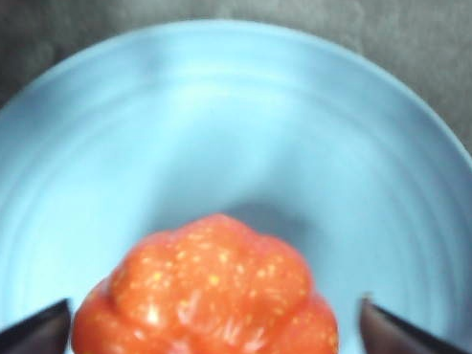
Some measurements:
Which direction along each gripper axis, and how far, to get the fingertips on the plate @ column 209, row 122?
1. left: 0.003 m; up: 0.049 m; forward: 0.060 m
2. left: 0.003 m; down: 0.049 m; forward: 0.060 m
1
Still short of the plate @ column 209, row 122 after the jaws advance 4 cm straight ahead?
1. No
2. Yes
2
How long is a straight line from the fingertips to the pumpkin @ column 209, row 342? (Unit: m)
0.022 m.
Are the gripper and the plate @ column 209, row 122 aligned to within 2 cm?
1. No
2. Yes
1
